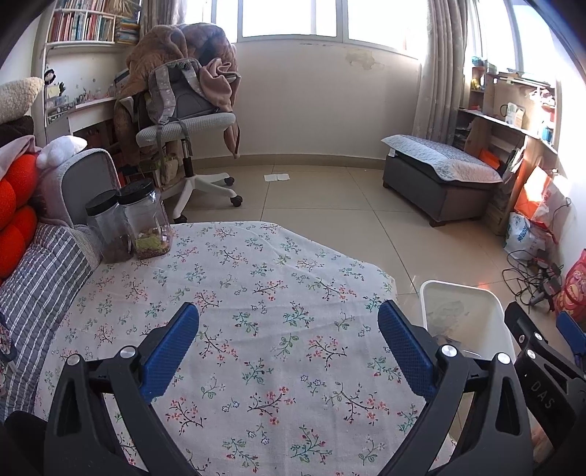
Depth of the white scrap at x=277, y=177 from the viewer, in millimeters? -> 1493 millimeters
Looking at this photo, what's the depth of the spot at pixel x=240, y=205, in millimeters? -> 1173 millimeters
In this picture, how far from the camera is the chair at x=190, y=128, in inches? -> 31.0 inches
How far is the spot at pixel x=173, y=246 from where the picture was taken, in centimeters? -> 47.6 centimeters
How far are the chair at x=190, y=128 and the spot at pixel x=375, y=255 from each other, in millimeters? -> 917 millimeters
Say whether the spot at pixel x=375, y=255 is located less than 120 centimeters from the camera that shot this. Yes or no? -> yes
